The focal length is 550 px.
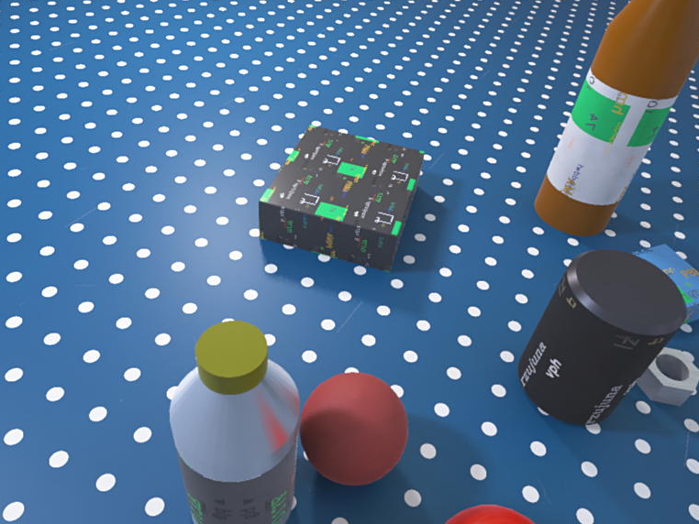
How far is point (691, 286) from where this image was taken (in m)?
0.478

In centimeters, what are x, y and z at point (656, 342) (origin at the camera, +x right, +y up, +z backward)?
(18.3, -4.8, -32.9)

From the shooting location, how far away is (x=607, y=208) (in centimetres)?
53.8

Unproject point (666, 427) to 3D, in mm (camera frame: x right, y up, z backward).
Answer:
(232, -121, -404)

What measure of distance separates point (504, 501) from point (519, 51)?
753 mm

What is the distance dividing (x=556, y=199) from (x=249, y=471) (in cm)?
41.9

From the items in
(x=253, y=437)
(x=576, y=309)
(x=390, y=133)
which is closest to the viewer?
(x=253, y=437)

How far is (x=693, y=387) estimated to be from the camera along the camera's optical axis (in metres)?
0.407

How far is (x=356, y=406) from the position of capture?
1.032 ft

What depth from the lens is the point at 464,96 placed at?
2.485 feet

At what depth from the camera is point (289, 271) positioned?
0.480 m

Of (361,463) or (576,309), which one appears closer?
(361,463)

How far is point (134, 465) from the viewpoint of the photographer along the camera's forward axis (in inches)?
13.55

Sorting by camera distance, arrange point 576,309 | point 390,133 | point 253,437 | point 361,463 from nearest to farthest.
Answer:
point 253,437, point 361,463, point 576,309, point 390,133

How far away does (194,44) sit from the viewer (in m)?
0.788

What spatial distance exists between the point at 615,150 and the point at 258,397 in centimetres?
40.3

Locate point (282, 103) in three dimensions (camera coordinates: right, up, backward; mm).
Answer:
(-83, 198, -693)

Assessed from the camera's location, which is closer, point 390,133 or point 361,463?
point 361,463

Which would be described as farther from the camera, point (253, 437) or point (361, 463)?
point (361, 463)

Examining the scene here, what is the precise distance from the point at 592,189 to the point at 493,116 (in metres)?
0.240

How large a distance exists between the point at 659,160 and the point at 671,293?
412 millimetres

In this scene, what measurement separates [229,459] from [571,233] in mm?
434

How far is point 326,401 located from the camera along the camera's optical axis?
1.054 feet
